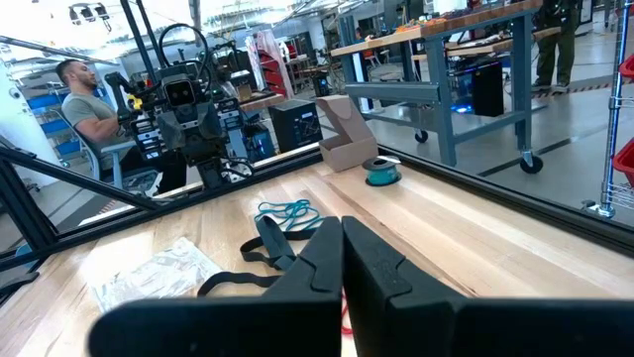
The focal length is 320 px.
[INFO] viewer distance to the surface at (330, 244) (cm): 8.1
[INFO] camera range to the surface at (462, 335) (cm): 3.8
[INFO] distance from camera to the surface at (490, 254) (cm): 34.8
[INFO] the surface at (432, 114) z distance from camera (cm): 211.9
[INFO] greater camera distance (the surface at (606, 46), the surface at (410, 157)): surface at (606, 46)
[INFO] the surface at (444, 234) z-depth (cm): 40.0
